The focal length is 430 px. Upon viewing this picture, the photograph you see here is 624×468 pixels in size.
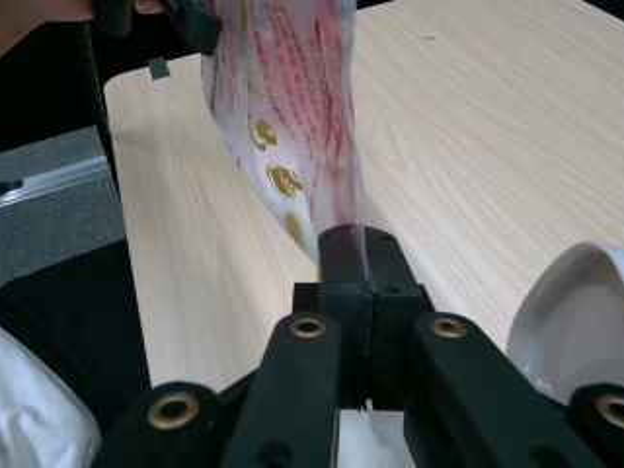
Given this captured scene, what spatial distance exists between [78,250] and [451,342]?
4.086 ft

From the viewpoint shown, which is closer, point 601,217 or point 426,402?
point 426,402

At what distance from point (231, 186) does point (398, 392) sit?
1.026 feet

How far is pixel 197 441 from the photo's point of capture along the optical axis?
0.174ft

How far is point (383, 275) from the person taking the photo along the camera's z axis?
87 mm

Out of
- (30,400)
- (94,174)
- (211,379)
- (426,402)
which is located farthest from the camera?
(94,174)

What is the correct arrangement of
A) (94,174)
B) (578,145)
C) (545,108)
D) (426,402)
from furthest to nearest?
(94,174), (545,108), (578,145), (426,402)

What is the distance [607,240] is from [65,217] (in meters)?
1.288

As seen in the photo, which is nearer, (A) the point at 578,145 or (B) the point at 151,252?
(B) the point at 151,252

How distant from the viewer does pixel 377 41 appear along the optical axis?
50.5cm

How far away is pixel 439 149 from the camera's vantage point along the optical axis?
1.251ft

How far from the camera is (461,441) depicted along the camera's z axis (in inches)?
2.19

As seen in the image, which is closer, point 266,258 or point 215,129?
point 266,258

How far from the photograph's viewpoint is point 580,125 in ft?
1.270

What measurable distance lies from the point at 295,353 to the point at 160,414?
21 millimetres

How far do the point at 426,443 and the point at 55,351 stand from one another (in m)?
0.381

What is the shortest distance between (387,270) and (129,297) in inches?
14.76

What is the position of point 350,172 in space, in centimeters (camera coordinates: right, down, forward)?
(0.9, -1.4, 9.7)

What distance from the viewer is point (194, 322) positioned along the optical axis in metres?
0.295

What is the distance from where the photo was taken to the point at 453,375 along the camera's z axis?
0.200 ft

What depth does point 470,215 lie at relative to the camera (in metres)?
0.333

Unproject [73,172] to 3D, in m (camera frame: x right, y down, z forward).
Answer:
(-0.738, -0.190, 1.311)

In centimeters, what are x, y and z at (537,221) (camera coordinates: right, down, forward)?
(17.4, -1.0, 32.4)
